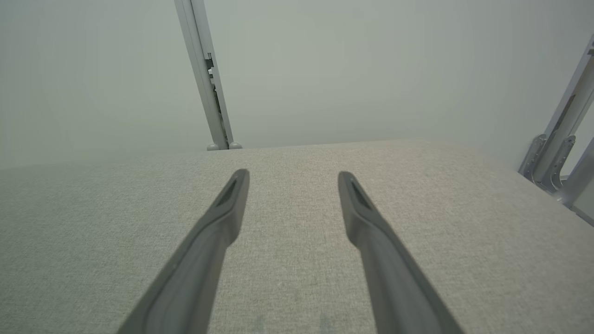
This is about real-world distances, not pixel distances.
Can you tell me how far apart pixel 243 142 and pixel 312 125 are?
220 millimetres

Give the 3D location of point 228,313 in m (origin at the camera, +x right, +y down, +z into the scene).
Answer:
(-0.050, 0.114, 0.170)

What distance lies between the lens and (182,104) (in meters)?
0.65

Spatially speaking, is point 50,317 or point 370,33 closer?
point 50,317

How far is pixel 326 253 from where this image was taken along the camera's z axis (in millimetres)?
209

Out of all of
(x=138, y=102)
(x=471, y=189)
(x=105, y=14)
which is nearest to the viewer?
(x=471, y=189)

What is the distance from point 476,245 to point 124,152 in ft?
2.92

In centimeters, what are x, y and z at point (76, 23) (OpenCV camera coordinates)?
(-54.4, -35.0, 53.7)

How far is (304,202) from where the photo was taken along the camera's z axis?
0.886 feet

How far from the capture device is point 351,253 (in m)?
0.21

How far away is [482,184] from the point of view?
286 millimetres

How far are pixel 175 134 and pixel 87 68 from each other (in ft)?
0.91

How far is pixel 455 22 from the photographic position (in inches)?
20.92

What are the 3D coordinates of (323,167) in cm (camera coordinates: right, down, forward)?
(4.3, 0.6, 33.8)

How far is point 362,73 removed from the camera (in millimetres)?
601

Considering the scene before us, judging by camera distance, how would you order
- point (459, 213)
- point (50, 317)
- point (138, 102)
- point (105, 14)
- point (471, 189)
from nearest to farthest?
point (50, 317)
point (459, 213)
point (471, 189)
point (105, 14)
point (138, 102)

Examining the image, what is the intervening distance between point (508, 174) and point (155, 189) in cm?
49.6

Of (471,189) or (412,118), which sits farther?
(412,118)

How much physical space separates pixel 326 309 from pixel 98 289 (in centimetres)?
19.5

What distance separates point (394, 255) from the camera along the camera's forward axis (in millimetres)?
65

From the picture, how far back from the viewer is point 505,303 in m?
0.16

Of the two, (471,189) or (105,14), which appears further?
(105,14)

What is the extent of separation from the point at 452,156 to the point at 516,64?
47.2 centimetres
